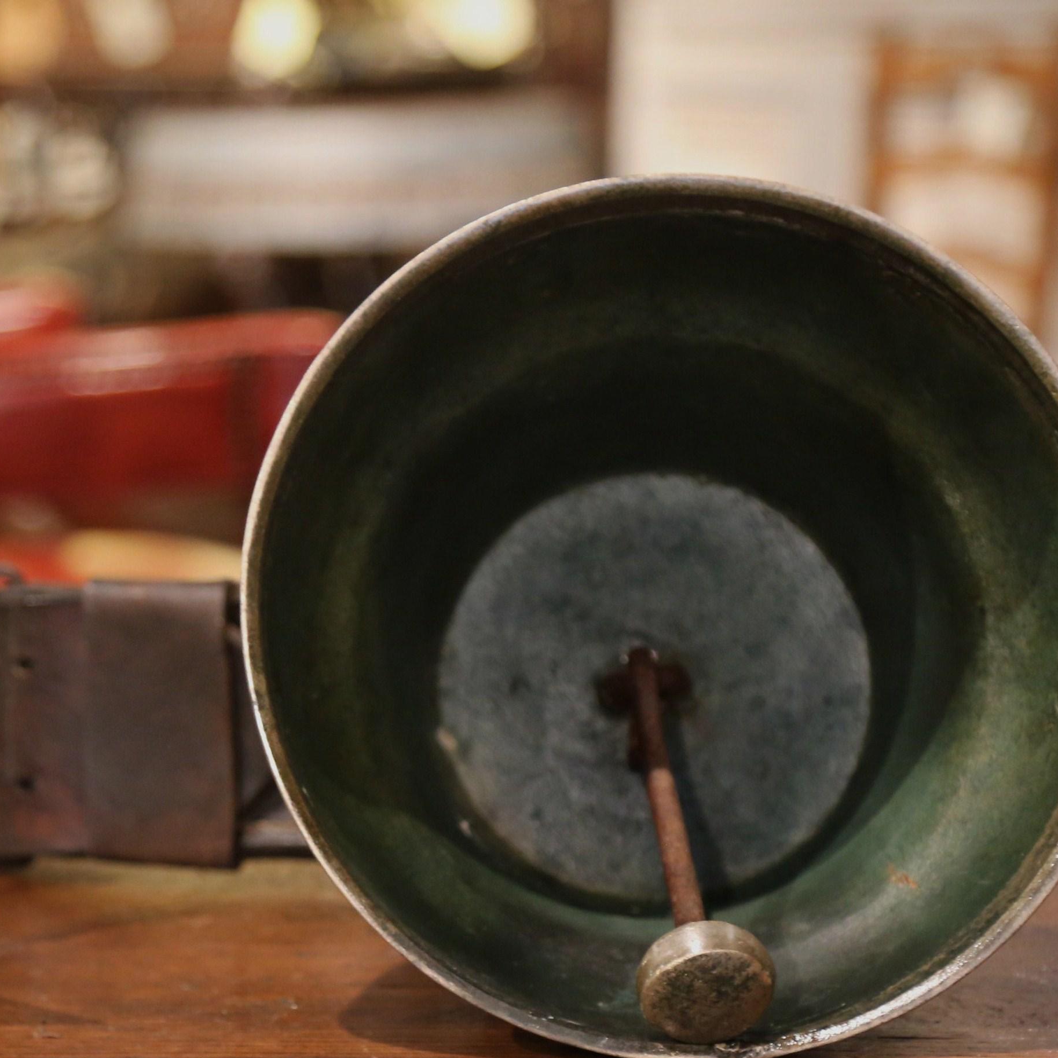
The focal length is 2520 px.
Operator: Checking: how far is the spot at (x=672, y=339) from my camera right now?
Robot: 24.8 inches
Operator: camera to the bronze bell at (x=699, y=557) distance pls
Robot: 25.9 inches
Operator: The spot at (x=981, y=619) and the spot at (x=197, y=831): which of them is farther from the lens?
Robot: The spot at (x=197, y=831)
Operator: Distance of the rusted iron rod from camera < 18 inches? (yes/no)
Robot: No
Operator: Along the viewing direction, how far away is the spot at (x=235, y=742)?
Robot: 27.9 inches
Operator: Estimate how far the rusted iron rod at (x=661, y=786) lies from the bronze bell at (x=699, y=557) in the physical scene.
Robot: 2.7 inches
